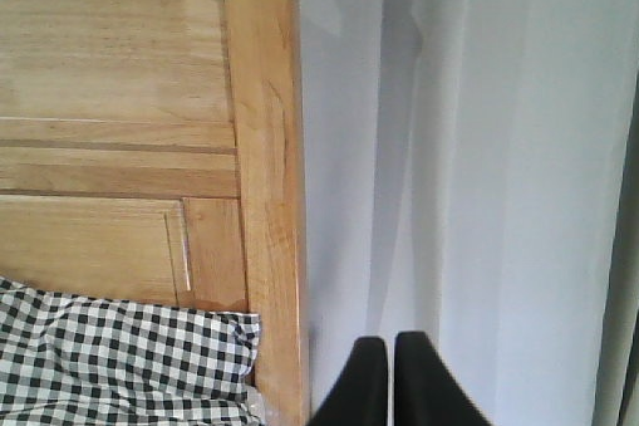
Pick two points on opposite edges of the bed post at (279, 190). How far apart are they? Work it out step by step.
Actual span ~ 6.6 cm
Edge pixels: (241, 192), (302, 190)
Apparent span = sqrt((302 - 241)**2 + (192 - 190)**2) = 61 px
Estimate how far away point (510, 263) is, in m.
0.889
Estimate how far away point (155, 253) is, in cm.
72.2
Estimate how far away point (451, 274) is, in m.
0.774
